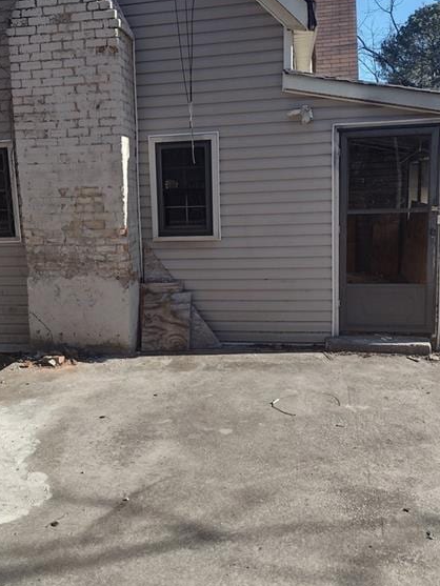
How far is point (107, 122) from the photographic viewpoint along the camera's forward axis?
5.75 meters

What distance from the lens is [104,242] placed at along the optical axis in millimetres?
5898

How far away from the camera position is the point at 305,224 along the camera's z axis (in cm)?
618

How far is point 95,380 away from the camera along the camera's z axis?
5256mm

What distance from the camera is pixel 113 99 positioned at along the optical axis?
5702 millimetres

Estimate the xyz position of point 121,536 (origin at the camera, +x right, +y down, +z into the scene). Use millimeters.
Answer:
(-502, 1236, 2675)

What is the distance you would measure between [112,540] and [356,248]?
4.55 m

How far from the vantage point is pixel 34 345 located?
247 inches

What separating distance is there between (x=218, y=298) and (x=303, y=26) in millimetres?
3175

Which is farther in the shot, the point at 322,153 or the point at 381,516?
the point at 322,153

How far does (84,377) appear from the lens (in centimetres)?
538

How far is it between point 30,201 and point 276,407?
3.67m

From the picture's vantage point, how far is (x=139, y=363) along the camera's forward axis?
579 cm

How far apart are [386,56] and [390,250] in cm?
1758

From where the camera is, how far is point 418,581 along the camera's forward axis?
7.67 ft

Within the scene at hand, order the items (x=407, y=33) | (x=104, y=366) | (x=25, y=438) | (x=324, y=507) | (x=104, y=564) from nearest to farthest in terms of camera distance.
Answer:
1. (x=104, y=564)
2. (x=324, y=507)
3. (x=25, y=438)
4. (x=104, y=366)
5. (x=407, y=33)

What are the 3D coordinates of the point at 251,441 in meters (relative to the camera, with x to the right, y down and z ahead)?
(0.22, 1.06, 3.79)

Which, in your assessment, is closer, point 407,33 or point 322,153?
point 322,153

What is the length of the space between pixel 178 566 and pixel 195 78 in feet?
17.3

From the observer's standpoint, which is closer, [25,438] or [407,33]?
[25,438]

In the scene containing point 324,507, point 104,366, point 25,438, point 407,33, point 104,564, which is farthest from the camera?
point 407,33

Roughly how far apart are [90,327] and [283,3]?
4.16 metres

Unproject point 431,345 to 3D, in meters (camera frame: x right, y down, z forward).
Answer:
(2.35, 0.59, 6.01)
